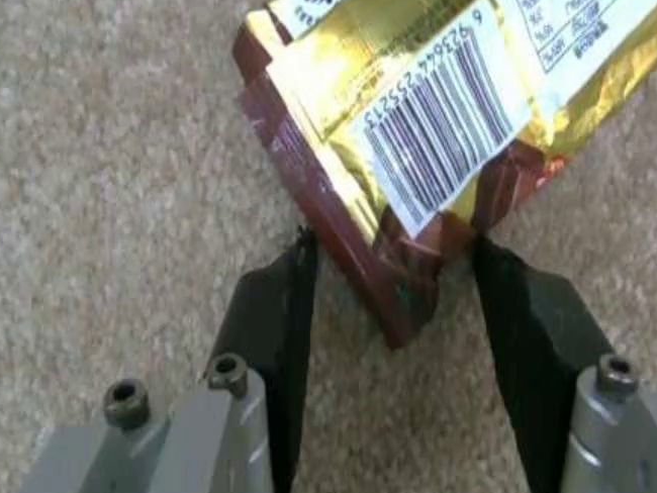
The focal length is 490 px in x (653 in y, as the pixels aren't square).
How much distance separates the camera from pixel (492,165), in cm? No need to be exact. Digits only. 12
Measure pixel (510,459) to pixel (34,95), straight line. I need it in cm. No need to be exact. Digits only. 14
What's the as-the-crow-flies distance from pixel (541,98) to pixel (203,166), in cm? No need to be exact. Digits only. 9
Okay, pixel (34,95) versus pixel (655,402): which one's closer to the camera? pixel (655,402)
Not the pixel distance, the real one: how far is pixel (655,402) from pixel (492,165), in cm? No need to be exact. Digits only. 6
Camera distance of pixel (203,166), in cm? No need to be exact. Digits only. 13
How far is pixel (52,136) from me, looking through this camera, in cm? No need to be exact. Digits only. 13
